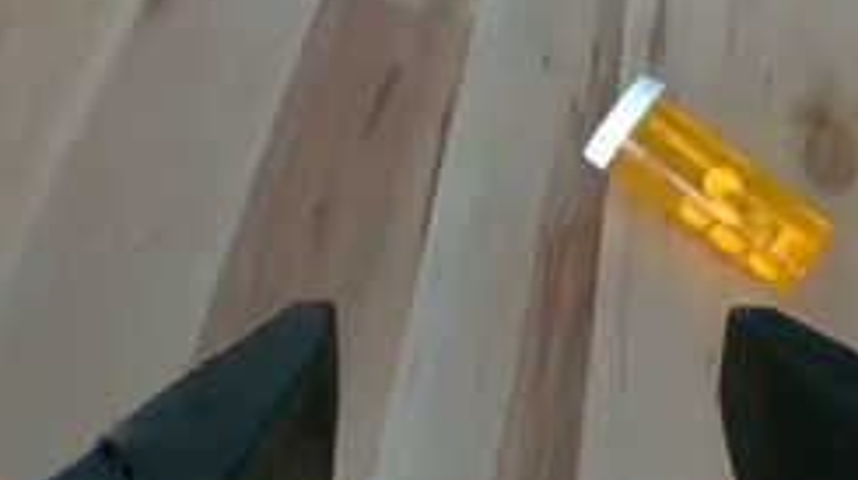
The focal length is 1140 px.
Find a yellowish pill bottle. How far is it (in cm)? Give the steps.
Position in the image: (656, 148)
Edge pixels: (612, 113), (816, 255)
Size in the image = sqrt((816 - 612)**2 + (255 - 113)**2) = 249 px
Real size ~ 6.4 cm
Depth = focal length * real size / size in the image = 1140 * 6.4 / 249 = 29.3 cm
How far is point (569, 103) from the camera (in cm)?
32.0
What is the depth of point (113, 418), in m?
0.236
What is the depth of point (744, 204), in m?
0.295
